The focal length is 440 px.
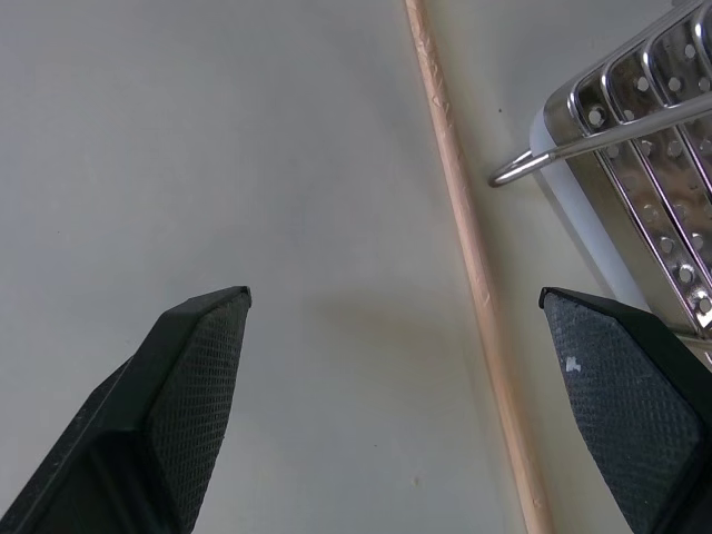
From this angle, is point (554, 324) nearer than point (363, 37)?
Yes

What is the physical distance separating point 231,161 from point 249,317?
0.147 ft

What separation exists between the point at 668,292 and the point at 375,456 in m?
0.099

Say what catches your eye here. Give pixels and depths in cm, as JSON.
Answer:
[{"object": "stick", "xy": [466, 244], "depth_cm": 13.7}]

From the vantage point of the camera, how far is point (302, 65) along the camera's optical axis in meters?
0.131

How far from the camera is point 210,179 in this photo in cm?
12.4

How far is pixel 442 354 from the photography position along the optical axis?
13.5 centimetres

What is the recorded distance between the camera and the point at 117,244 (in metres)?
0.119

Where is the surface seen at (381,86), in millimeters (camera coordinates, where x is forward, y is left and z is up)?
(135, -8, 56)

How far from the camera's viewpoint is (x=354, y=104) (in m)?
0.133

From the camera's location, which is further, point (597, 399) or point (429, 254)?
point (429, 254)

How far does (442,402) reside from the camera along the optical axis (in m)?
0.134

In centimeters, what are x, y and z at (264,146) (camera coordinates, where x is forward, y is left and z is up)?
(12.7, 2.7, 3.5)

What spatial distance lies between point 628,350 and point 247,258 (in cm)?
9.4

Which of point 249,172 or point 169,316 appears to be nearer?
point 169,316

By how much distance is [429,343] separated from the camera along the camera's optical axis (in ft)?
0.440

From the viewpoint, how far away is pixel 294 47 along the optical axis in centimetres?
13.1

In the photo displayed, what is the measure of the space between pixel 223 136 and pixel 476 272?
0.086 m
